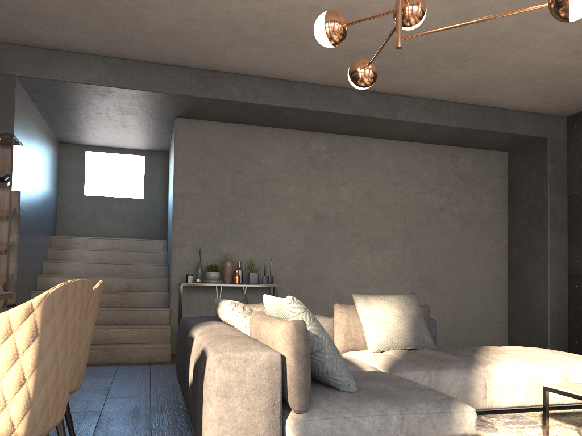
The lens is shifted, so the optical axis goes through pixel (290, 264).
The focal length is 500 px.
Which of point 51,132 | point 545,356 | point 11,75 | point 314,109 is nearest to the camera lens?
point 545,356

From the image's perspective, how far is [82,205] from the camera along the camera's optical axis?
7.12 m

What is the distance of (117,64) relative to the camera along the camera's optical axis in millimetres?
4997

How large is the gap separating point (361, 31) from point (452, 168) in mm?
3020

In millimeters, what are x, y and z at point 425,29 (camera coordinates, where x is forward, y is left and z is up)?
(4342, -1168, 2033)

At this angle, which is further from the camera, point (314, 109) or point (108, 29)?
point (314, 109)

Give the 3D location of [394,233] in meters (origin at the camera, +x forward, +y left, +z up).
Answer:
(6.59, -1.35, 0.40)

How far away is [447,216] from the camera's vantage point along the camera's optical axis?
6814mm

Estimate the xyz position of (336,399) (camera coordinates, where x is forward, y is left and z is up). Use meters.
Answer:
(2.04, -0.19, -0.55)

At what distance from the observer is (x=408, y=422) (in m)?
2.00

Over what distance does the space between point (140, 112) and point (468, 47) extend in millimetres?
3543

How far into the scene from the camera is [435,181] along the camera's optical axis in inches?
267

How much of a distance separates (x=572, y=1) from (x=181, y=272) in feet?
15.1

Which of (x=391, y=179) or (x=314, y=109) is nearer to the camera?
(x=314, y=109)

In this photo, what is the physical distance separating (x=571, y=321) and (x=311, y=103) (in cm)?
423

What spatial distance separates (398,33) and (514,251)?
16.9ft

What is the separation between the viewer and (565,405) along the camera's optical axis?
328 cm

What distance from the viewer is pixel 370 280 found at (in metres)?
6.47

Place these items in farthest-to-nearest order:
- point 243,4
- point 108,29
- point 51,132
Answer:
1. point 51,132
2. point 108,29
3. point 243,4

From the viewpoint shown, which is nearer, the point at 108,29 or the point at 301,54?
the point at 108,29

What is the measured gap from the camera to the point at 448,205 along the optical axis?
6.82 metres

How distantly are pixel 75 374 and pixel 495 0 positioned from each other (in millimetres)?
3969

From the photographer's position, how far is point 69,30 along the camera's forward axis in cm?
448
